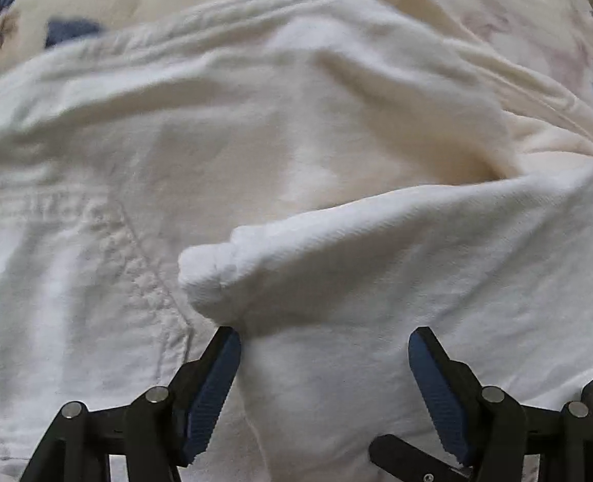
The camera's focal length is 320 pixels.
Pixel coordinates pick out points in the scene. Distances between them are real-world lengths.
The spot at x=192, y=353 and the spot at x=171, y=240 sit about 5cm from each other.
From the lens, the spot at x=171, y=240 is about 12cm away.
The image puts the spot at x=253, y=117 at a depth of 12cm.
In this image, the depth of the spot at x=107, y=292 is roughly 12cm.
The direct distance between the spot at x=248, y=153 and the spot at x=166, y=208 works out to 4cm.
